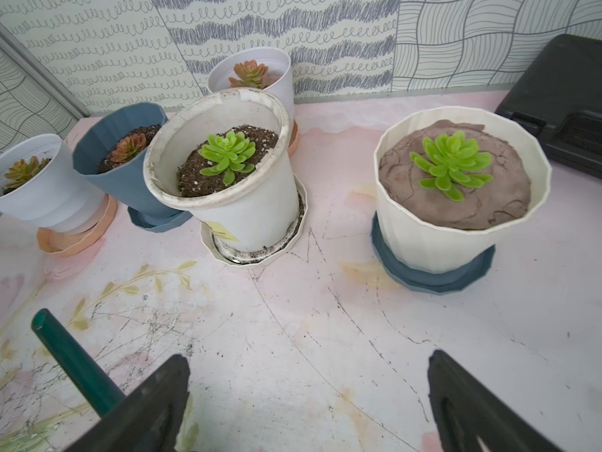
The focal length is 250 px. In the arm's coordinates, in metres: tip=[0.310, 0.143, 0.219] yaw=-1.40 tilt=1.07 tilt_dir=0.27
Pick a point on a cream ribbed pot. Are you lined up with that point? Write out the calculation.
Cream ribbed pot: at (436, 245)
Going straight down, the gripper lands at: (341, 392)
Error right in the image ≈ 0.096 m
Error up in the image ≈ 0.096 m
Image right, in the arm's axes = (cos(yaw), sin(yaw)) = (cos(-1.40), sin(-1.40)) = (0.170, -0.985)
Image up, in the arm's axes = (-sin(yaw), cos(yaw)) = (0.985, 0.170)
Move = error right · image right + error up · image up = 0.096 · (0.170, -0.985) + 0.096 · (0.985, 0.170) = (0.111, -0.078) m
Target = tip + move = (0.310, 0.143) + (0.111, -0.078) = (0.421, 0.065) m
Distance to move = √(0.111² + (-0.078)²) = 0.136 m
Lined up (within 0.02 m)? 0.136 ≥ 0.02, so no
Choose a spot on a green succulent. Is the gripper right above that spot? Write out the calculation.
Green succulent: at (228, 156)
Going straight down, the gripper lands at: (341, 392)
Error right in the image ≈ -0.101 m
Error up in the image ≈ 0.202 m
Image right, in the arm's axes = (cos(yaw), sin(yaw)) = (cos(-1.40), sin(-1.40)) = (0.170, -0.985)
Image up, in the arm's axes = (-sin(yaw), cos(yaw)) = (0.985, 0.170)
Move = error right · image right + error up · image up = -0.101 · (0.170, -0.985) + 0.202 · (0.985, 0.170) = (0.182, 0.134) m
Target = tip + move = (0.310, 0.143) + (0.182, 0.134) = (0.492, 0.277) m
Distance to move = √(0.182² + 0.134²) = 0.226 m
Lined up (within 0.02 m)? 0.226 ≥ 0.02, so no
